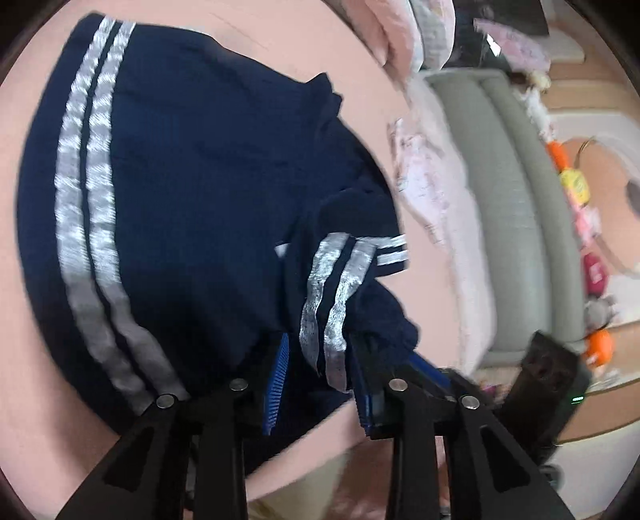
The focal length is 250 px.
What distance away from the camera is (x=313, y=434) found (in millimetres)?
148

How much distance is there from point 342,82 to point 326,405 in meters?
0.358

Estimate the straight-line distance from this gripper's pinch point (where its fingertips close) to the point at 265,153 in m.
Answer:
0.113

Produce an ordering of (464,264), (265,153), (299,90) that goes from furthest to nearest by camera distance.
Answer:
(464,264), (299,90), (265,153)

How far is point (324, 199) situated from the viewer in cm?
16.6

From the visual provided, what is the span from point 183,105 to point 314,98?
0.121 m

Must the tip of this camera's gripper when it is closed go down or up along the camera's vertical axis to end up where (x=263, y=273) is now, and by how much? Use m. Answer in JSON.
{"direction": "up", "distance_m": 0.035}

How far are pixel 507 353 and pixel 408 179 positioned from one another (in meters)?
0.800

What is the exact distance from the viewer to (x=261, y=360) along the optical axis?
8.9cm

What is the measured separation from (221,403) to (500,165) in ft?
3.825

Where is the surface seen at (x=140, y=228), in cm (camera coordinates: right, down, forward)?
(-7.0, -1.8, 8.0)

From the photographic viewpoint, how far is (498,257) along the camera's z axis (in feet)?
2.448

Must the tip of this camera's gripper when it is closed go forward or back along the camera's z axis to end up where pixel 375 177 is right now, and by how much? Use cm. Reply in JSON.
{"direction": "forward", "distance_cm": 8.2}

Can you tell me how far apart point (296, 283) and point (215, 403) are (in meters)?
0.079

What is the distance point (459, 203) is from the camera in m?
0.627

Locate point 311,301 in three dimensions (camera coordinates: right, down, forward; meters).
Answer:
(-0.002, 0.014, 0.124)

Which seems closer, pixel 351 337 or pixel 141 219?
pixel 141 219

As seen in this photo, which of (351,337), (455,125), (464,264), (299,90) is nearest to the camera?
(351,337)

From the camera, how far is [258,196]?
0.424ft

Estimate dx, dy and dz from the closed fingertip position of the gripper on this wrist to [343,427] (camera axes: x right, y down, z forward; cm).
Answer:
(2.3, 9.1, 4.3)

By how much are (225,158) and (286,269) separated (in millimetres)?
69

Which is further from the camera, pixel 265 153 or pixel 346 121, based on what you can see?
pixel 346 121

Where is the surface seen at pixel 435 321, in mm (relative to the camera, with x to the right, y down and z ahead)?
(209, 83, 392)

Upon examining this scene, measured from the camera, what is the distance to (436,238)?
44.8 cm

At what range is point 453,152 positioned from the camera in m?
0.744

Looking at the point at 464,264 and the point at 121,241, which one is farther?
the point at 464,264

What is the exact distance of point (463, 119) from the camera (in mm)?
825
